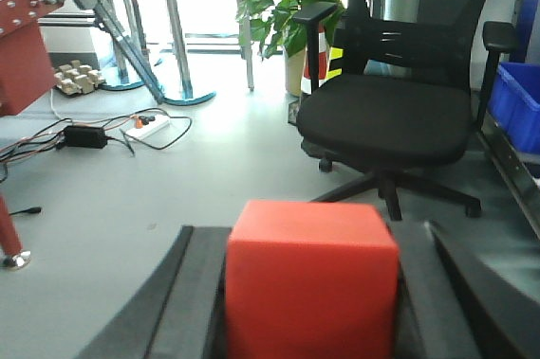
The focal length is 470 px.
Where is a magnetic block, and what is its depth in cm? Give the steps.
Position in the image: (313, 266)
Opposite edges: (226, 285), (396, 285)
Apparent span = 396 − 226 = 170 px
Actual span ≈ 3.0 cm
Depth = focal length × actual span ÷ apparent span = 470 × 3.0 ÷ 170 = 8.3 cm
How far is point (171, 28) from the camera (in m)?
2.26
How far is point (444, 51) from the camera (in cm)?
152.7
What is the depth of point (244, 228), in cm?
8.7
